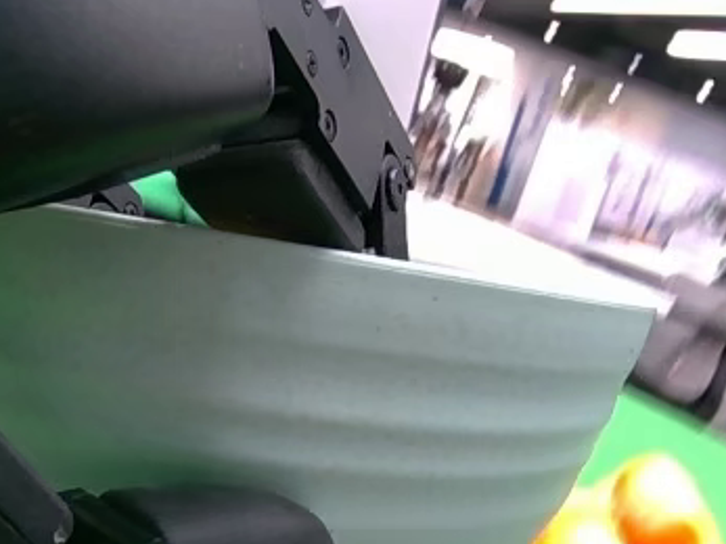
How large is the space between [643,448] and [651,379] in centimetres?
138.2

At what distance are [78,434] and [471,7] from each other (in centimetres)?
686.1

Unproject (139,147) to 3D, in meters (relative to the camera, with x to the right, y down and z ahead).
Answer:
(-0.019, -0.010, 0.067)

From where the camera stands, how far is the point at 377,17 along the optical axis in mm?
1565

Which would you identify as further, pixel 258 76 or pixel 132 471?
pixel 132 471

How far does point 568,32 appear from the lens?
6.470 meters

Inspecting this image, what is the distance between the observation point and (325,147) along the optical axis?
104 mm

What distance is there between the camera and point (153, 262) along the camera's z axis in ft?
0.329

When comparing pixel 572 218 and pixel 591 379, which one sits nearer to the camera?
pixel 591 379

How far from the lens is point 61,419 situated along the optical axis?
10.2cm

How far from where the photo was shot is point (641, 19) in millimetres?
6357

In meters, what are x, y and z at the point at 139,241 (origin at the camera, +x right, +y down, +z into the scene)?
(-0.027, -0.004, 0.098)

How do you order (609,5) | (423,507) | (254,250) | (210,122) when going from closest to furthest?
1. (210,122)
2. (254,250)
3. (423,507)
4. (609,5)

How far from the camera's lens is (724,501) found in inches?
26.01

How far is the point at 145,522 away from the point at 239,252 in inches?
1.32

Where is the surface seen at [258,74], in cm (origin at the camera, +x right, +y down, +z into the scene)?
(-1.0, -1.9, 7.9)

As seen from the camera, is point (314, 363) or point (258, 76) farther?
point (314, 363)

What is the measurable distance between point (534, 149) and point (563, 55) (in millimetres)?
717

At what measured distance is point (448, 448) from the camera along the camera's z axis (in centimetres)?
11.8

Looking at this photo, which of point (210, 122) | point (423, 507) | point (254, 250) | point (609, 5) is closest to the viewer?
point (210, 122)

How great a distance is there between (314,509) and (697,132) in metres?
6.786

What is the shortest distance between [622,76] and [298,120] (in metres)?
6.755

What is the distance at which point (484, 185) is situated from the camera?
672.9 cm
